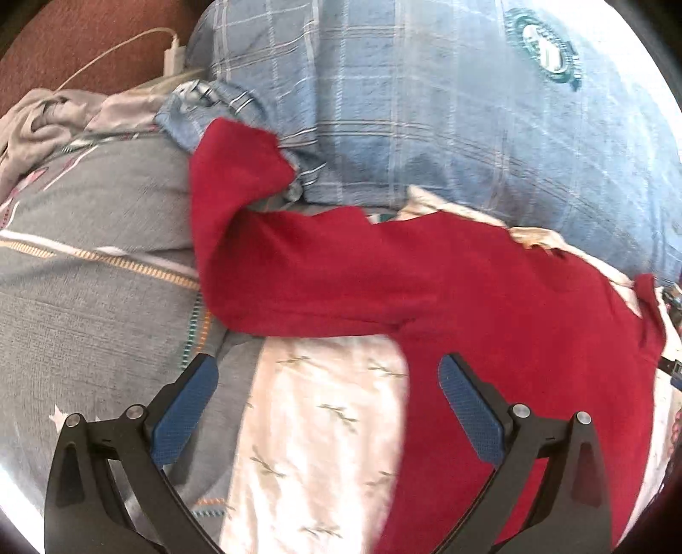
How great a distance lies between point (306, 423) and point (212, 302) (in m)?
0.100

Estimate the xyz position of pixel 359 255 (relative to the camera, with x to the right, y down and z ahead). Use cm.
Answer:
(2.5, -1.9, 20.9)

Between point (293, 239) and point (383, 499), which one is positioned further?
point (293, 239)

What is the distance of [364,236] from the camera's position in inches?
8.66

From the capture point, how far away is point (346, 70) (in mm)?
264

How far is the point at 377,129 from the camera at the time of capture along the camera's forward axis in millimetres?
289

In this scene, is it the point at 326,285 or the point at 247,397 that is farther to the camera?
the point at 326,285

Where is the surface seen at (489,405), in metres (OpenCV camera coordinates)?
(0.053, 0.042, 0.067)

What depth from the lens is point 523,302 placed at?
19.7 cm

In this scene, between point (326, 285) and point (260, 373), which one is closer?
point (260, 373)

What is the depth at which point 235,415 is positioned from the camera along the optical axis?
153 millimetres

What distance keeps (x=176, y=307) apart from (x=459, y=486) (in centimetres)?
22.5

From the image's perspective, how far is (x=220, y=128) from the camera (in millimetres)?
200

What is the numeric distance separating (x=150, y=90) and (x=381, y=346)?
0.418 meters

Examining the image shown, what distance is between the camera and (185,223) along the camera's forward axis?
192mm

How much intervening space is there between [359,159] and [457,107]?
0.154m

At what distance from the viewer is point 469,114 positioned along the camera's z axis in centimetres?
25.5

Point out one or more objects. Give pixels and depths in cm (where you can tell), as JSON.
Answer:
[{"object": "red knit garment", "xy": [426, 277], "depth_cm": 20.4}, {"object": "pale printed sheet", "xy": [324, 426], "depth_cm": 14.4}, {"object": "large blue plaid pillow", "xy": [426, 107], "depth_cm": 26.3}, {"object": "grey patterned quilt", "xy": [85, 277]}]
